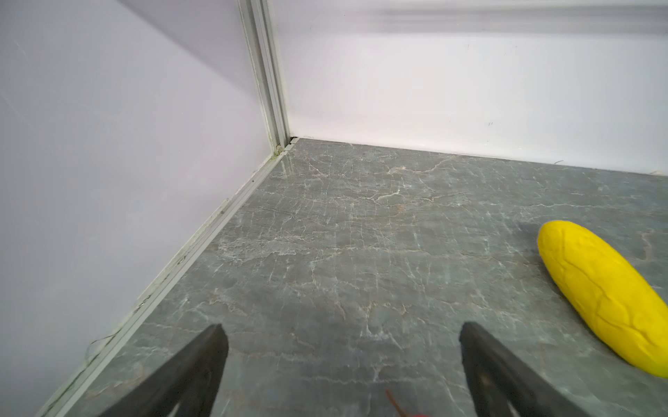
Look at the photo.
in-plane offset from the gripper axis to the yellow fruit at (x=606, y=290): Right: 21 centimetres, down: 5 centimetres.
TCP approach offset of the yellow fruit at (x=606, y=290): 7 centimetres.
